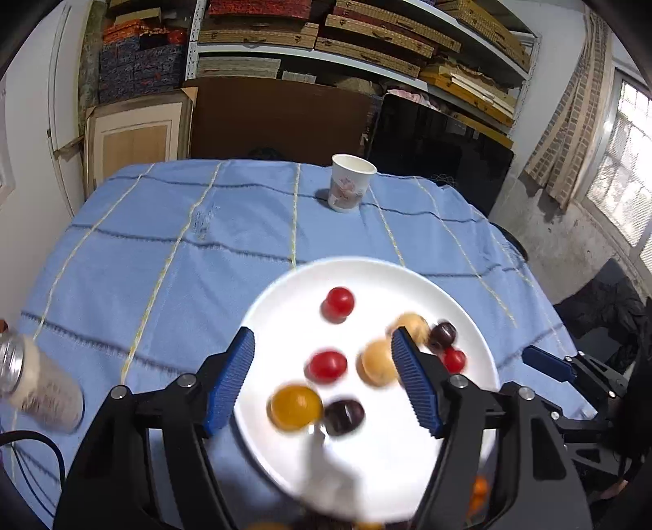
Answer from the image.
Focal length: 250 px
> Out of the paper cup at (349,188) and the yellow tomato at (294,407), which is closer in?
yellow tomato
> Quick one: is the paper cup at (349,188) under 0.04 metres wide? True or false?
false
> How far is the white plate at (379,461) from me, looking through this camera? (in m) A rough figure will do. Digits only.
0.16
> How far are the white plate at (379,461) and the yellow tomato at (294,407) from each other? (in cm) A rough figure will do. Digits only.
9
